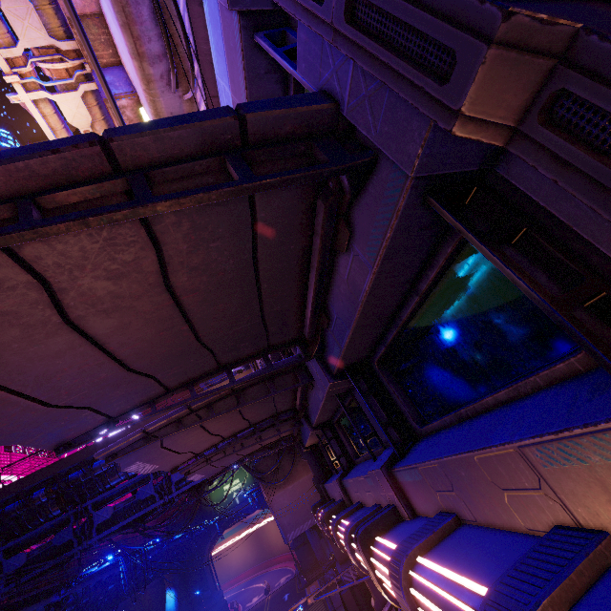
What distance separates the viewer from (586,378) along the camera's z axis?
77.8 inches

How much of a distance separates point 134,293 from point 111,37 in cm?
679

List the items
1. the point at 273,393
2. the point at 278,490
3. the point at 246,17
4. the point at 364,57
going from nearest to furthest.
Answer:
1. the point at 364,57
2. the point at 246,17
3. the point at 273,393
4. the point at 278,490

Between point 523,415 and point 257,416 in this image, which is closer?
point 523,415

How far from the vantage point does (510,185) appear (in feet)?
6.60

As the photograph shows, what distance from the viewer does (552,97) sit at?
1114mm

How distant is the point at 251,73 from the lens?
3797 mm

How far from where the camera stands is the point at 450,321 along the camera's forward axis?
10.8ft

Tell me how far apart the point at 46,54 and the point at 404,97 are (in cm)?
1321

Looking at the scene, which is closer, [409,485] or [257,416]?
[409,485]

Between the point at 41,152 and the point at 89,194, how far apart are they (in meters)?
0.29

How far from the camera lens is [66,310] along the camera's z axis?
2637 millimetres

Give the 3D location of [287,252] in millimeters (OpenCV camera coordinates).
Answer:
(-192, -576, 3322)

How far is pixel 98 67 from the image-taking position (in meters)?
4.59

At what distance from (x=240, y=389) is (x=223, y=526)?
57.6 meters

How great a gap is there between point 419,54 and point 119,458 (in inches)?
273

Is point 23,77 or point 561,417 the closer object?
point 561,417

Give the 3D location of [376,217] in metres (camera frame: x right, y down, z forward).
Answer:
(0.59, -0.73, 2.54)

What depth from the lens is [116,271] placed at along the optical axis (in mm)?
2572

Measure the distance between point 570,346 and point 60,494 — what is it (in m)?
27.9

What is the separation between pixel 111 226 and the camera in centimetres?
224

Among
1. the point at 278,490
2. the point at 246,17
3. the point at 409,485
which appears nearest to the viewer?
the point at 246,17

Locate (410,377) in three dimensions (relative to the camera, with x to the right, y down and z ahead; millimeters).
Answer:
(1546, 1056, 4477)
